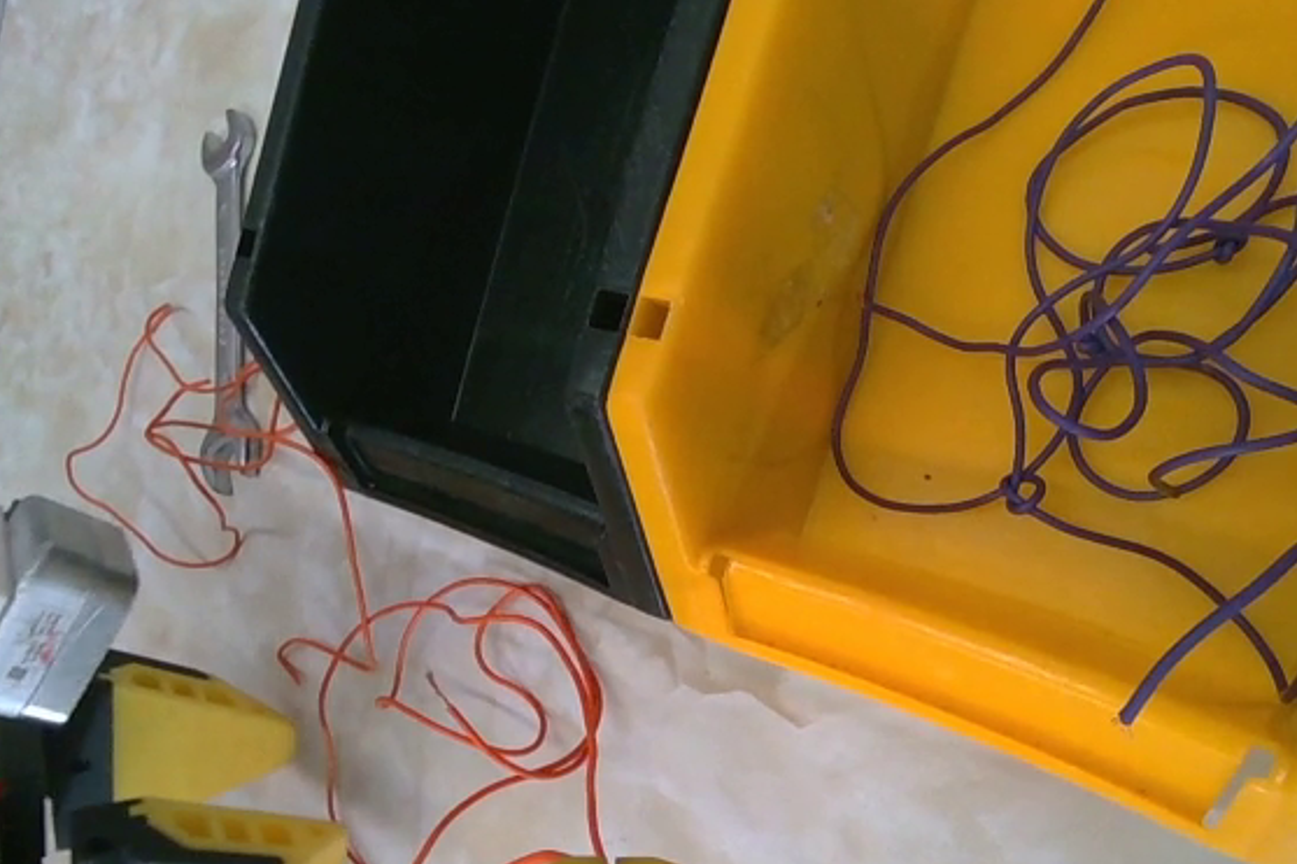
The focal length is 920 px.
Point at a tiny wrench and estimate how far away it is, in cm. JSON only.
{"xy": [222, 154], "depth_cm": 35.8}
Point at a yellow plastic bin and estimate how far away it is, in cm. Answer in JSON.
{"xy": [983, 620], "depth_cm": 16.5}
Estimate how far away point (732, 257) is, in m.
0.158
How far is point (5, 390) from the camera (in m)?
0.458
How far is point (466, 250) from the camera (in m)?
0.271
